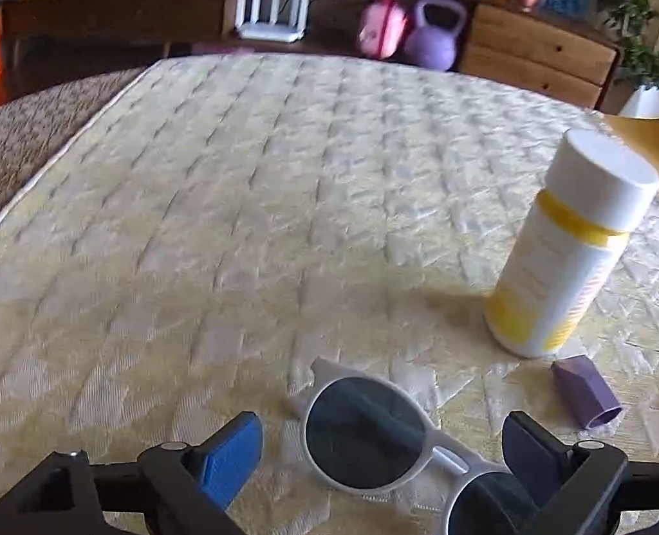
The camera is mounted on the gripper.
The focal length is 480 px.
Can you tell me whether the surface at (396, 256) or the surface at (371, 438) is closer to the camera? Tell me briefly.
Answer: The surface at (371, 438).
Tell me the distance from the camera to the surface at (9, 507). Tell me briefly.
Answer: It's about 65 mm away.
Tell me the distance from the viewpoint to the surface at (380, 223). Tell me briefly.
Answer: Approximately 285 mm.
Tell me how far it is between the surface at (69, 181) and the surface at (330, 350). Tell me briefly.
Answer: 214 mm
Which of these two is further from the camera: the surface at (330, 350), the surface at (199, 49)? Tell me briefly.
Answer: I'd go with the surface at (199, 49).
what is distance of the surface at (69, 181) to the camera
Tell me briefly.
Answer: Depth: 286 mm.
